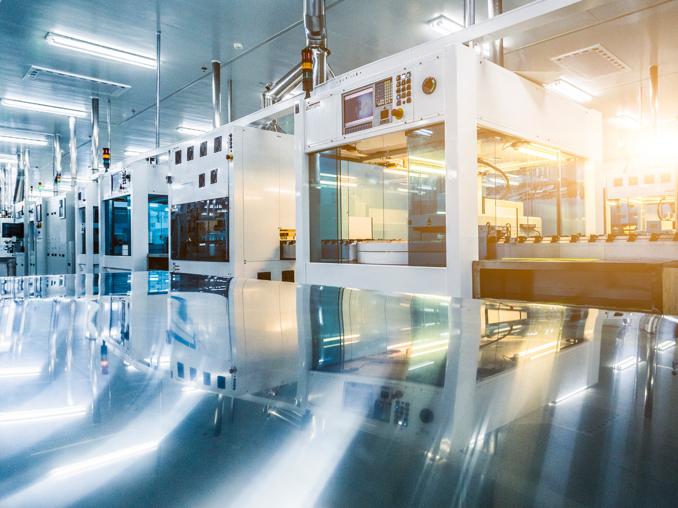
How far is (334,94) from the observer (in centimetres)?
360

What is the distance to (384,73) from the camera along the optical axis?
3218 millimetres

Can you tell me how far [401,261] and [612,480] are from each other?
2.92 m

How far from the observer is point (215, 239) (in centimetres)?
504

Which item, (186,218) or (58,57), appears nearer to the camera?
(186,218)

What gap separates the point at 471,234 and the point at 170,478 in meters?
2.71

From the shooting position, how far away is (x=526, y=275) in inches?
117

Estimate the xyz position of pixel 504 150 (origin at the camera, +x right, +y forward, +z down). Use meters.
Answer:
(1.29, 3.42, -0.81)

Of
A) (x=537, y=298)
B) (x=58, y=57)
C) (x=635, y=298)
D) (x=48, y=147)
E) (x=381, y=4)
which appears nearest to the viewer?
(x=635, y=298)

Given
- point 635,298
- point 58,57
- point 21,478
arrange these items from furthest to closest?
point 58,57
point 635,298
point 21,478

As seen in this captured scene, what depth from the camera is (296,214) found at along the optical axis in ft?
12.8

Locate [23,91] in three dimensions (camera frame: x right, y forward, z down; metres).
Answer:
(-5.35, 8.00, -2.77)

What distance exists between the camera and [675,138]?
613 cm

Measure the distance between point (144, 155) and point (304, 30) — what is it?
2800 mm

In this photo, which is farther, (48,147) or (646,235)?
(48,147)

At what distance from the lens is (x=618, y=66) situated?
20.2 feet

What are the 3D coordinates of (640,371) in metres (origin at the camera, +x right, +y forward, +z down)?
(0.40, 0.58, 0.16)

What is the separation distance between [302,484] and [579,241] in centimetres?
284

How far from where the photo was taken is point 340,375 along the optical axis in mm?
613

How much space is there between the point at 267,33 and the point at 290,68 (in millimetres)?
1115

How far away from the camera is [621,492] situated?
11.5 inches

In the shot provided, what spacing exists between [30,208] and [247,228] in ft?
33.8

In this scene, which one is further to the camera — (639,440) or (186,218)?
(186,218)
